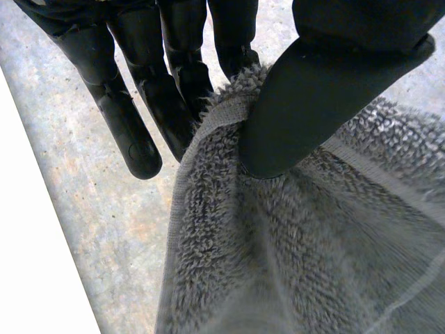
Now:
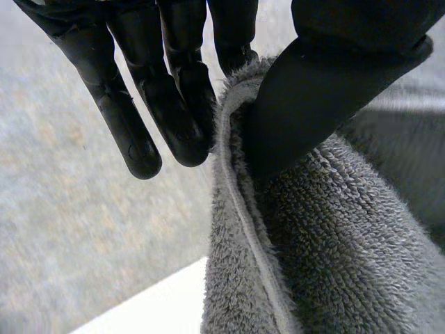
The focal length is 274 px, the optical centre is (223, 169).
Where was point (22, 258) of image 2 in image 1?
[148, 323]
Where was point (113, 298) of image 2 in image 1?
out of view
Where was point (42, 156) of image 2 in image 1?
[168, 225]
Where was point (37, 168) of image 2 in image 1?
[163, 237]
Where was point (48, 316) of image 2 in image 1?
out of view
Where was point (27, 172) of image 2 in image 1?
[155, 240]
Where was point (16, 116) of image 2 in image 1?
[149, 190]
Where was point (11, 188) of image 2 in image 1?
[142, 255]
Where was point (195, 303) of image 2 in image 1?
out of view
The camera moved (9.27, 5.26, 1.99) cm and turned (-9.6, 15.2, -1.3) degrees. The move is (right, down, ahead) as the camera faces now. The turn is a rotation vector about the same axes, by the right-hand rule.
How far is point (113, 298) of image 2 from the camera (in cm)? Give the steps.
In image 1: out of view, so can't triangulate
Depth by eye ~ 65.1 cm
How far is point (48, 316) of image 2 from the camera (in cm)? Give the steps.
In image 1: out of view, so can't triangulate
Depth by eye ~ 61.2 cm
